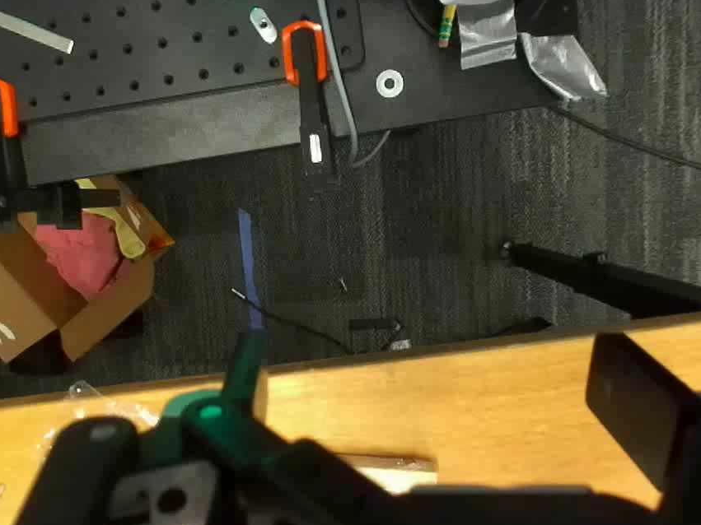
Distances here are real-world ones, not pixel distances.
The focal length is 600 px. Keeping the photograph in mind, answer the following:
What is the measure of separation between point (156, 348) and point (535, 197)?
822 millimetres

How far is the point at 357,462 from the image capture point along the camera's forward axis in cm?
34.5

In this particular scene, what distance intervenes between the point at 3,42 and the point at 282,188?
785mm

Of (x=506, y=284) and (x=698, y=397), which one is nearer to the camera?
(x=698, y=397)

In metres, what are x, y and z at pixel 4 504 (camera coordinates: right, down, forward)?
(-0.212, 0.148, 0.357)

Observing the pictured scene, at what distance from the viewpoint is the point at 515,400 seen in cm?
34.8

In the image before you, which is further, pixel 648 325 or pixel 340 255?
pixel 340 255

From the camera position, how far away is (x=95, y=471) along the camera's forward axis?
9.4 centimetres

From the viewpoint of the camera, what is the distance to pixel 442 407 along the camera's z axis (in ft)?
1.142

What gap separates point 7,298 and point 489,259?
2.893 feet

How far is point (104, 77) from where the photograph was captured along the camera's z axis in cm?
42.1

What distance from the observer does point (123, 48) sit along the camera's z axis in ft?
1.373

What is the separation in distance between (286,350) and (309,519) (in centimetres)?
117.2

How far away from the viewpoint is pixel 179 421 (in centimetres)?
11.2

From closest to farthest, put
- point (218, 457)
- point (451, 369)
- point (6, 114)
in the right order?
point (218, 457) → point (451, 369) → point (6, 114)

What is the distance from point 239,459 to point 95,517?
0.073 ft

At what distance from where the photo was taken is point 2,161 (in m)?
0.416

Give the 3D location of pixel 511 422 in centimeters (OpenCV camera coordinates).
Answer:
(9.1, 9.2, 34.9)

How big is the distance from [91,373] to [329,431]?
1.059 metres

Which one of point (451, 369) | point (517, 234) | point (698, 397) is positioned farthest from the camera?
point (517, 234)

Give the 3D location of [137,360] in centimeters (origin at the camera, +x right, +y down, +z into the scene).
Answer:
(-44.7, 20.6, 124.6)

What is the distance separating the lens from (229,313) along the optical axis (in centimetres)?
122.8

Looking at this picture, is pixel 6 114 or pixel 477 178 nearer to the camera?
pixel 6 114
